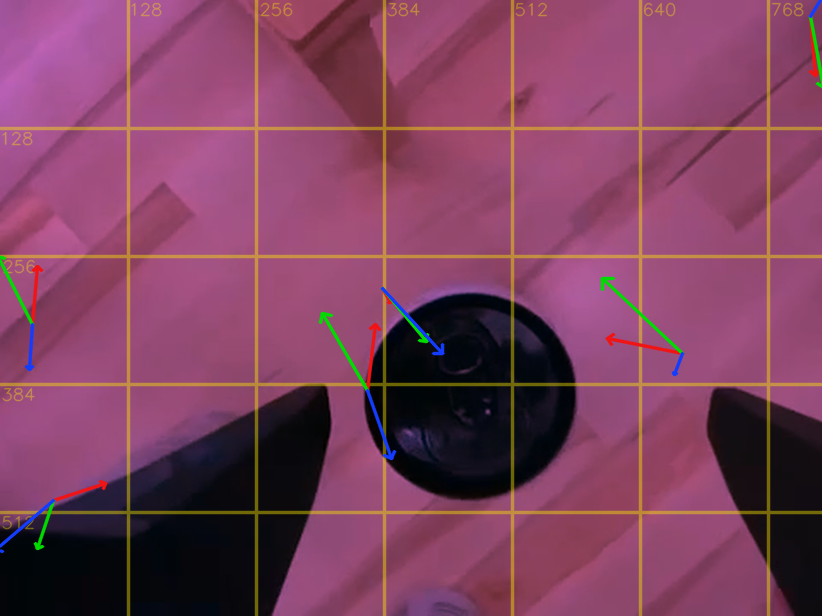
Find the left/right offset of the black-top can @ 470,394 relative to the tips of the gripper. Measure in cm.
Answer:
1.0 centimeters left
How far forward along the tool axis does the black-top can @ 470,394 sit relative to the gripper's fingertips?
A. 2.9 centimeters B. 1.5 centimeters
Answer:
A. 2.9 centimeters
